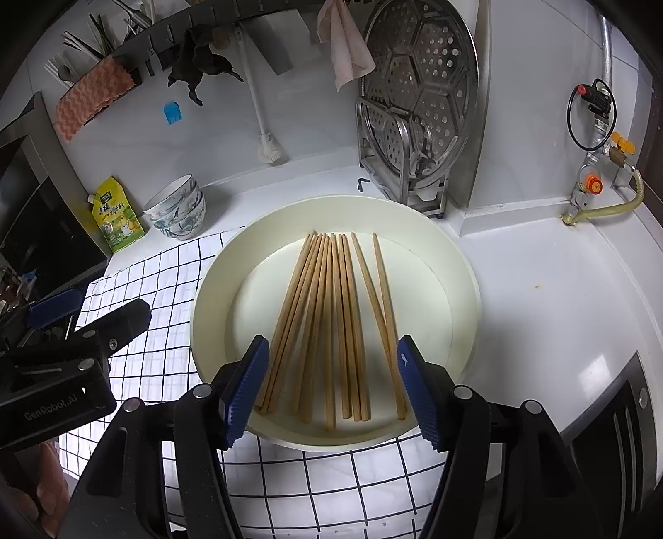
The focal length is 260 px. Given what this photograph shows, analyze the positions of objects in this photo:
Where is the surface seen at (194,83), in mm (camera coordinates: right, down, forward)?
(-221, -317, 268)

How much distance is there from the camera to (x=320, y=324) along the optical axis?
0.277 metres

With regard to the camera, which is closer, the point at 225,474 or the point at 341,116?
the point at 225,474

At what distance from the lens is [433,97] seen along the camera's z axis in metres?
0.218

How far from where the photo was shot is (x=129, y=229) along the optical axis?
1.528 ft

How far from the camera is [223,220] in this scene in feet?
1.526

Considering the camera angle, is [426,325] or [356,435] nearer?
[356,435]

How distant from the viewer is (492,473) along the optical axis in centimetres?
16.4

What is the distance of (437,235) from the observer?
27.0 cm

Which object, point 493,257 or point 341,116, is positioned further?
point 341,116

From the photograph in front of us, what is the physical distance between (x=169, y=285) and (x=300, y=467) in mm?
351

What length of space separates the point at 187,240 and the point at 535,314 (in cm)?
61.0

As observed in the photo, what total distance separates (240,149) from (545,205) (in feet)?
2.031

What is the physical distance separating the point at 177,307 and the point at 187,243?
12.0 centimetres

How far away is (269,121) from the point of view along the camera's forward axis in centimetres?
41.7

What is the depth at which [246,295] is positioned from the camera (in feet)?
1.027

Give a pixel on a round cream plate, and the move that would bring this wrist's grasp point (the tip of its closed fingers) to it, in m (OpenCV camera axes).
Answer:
(464, 286), offset (0.134, -0.032, 0.107)

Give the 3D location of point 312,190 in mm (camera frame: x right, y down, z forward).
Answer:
(-40, -184, 484)
